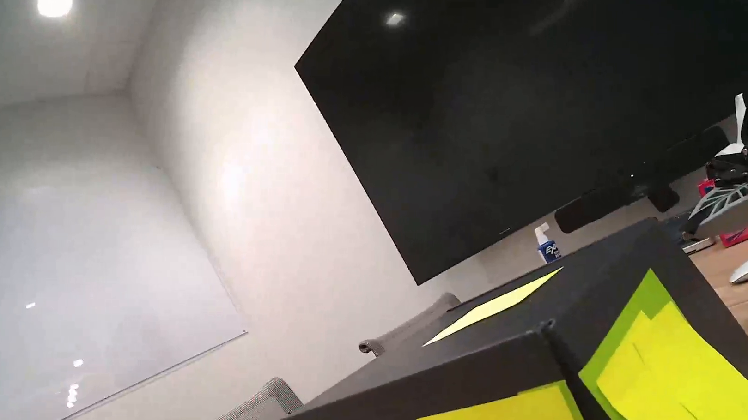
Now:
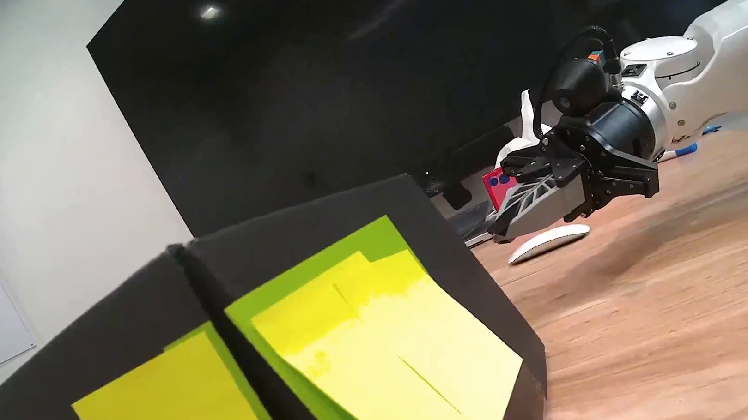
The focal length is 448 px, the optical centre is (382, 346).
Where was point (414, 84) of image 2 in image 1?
[617, 84]
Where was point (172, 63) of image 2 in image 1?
[373, 77]
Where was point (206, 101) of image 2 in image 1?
[406, 112]
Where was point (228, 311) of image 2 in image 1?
[580, 374]
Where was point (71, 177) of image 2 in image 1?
[281, 184]
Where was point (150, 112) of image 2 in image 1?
[354, 124]
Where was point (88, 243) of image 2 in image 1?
[294, 243]
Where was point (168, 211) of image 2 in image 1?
[367, 215]
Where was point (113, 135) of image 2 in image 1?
[318, 146]
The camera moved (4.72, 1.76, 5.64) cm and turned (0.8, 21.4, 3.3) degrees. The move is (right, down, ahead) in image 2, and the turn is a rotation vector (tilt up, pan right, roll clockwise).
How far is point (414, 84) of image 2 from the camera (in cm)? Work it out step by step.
Match in image 1: (617, 84)
Lens distortion: too large to triangulate
Estimated depth ≈ 108.5 cm
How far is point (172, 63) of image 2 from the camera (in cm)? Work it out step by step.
Match in image 1: (373, 77)
Lens distortion: too large to triangulate
Estimated depth ≈ 123.7 cm
